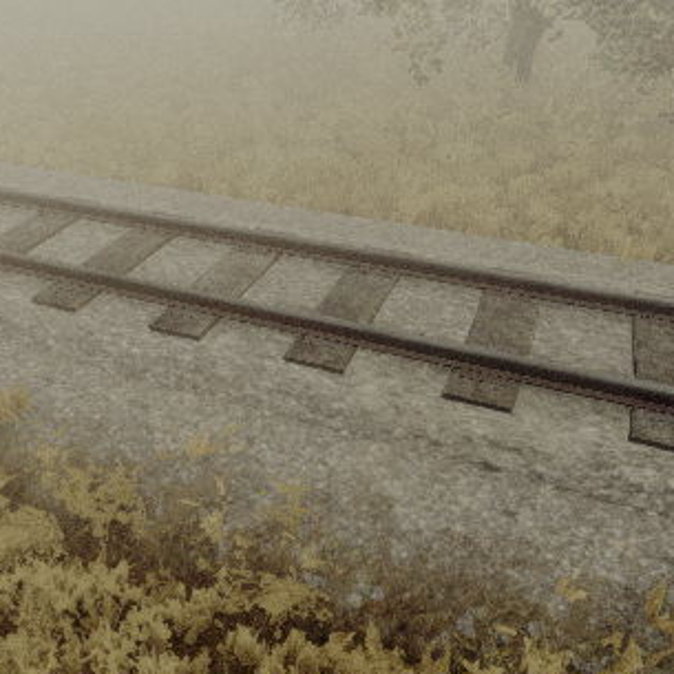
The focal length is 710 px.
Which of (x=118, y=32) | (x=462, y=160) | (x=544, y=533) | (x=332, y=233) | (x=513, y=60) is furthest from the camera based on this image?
(x=118, y=32)

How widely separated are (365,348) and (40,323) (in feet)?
10.4

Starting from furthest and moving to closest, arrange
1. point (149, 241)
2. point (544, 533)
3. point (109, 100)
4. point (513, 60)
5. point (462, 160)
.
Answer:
point (513, 60) > point (109, 100) > point (462, 160) > point (149, 241) > point (544, 533)

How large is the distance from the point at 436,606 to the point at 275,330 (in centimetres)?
304

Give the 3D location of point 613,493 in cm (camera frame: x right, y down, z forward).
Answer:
(192, 113, 526)

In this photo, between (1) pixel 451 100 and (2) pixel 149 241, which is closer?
(2) pixel 149 241

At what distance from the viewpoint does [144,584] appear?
4778 mm

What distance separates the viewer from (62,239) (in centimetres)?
827

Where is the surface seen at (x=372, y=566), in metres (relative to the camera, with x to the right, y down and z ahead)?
(0.21, 1.56, 4.76)

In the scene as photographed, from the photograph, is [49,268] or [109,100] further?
[109,100]

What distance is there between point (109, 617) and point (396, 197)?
7.33 m

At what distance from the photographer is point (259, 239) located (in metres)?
8.11

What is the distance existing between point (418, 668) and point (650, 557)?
1.69 m

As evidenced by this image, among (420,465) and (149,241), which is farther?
(149,241)

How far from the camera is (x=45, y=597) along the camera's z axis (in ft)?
14.5

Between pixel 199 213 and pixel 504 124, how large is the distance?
21.5ft

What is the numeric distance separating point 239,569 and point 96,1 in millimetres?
27790

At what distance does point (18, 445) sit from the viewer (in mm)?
5505

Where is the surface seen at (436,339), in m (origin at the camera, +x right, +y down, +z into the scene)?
(0.82, 0.03, 6.28)

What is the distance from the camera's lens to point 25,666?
4013 millimetres

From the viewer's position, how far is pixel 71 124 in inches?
527

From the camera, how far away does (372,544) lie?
191 inches

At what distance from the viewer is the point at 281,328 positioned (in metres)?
6.61
